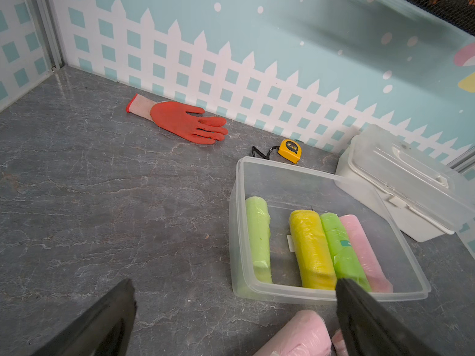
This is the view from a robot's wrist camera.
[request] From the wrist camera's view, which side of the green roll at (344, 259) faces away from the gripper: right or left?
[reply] right
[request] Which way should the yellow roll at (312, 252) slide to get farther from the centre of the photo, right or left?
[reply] right
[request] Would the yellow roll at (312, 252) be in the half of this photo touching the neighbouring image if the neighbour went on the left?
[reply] no
